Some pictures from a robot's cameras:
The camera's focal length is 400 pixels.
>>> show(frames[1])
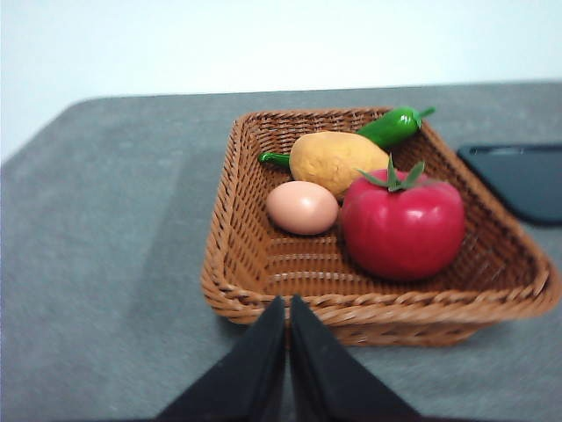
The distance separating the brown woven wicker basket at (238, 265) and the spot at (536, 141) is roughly 46.5 centimeters.
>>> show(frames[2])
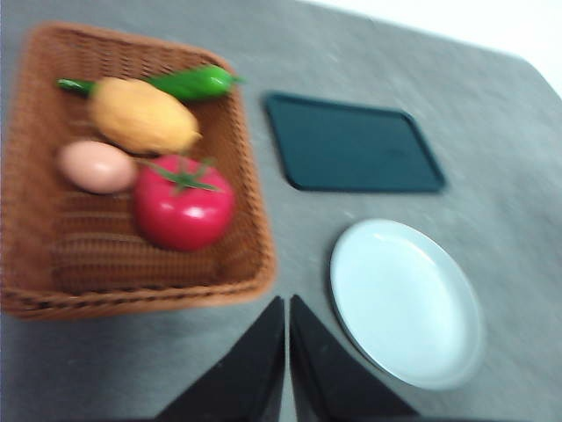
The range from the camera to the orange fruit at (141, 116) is 35.7 centimeters.
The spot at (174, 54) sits 42.9 centimeters from the camera.
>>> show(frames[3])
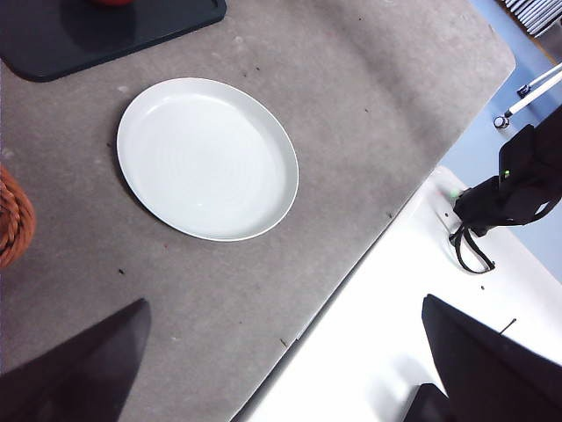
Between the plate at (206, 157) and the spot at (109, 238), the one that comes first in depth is the spot at (109, 238).
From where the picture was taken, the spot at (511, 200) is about 48.5 centimeters away.
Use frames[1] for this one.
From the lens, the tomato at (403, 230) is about 24.5 centimeters away.
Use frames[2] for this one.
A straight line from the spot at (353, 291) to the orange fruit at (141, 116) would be 27.0 centimeters long.
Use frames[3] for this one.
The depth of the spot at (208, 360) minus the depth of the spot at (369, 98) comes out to -24.2 centimeters.
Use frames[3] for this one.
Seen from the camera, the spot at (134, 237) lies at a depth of 35.6 centimeters.
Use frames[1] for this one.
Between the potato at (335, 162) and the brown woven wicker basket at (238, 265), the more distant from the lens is the potato.
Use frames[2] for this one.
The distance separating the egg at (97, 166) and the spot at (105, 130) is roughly 4.7 centimeters.
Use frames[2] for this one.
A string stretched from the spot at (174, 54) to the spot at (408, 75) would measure 48.4 centimeters.
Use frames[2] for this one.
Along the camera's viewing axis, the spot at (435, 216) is 55.1 centimeters out.
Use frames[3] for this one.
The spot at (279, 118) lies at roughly 49.1 centimeters from the camera.
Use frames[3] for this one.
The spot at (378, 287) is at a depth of 45.8 centimeters.
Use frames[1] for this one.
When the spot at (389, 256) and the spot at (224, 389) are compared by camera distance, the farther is the spot at (389, 256).
